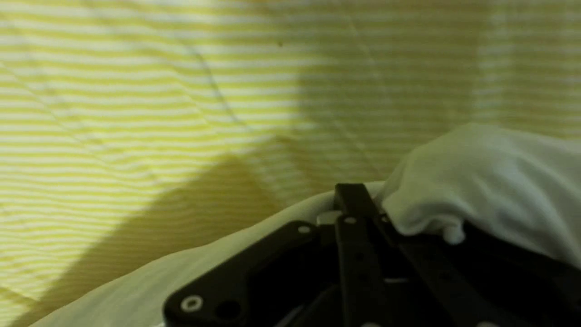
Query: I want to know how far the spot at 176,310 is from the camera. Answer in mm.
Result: The depth is 83 millimeters.
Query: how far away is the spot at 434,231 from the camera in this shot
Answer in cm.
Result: 11.7 centimeters.
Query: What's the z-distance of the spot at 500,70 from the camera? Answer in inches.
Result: Roughly 7.0 inches.
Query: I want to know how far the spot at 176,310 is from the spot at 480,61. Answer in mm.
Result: Looks like 183 millimeters.
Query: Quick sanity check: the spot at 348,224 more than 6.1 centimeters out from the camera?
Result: yes
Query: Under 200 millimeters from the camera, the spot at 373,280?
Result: yes
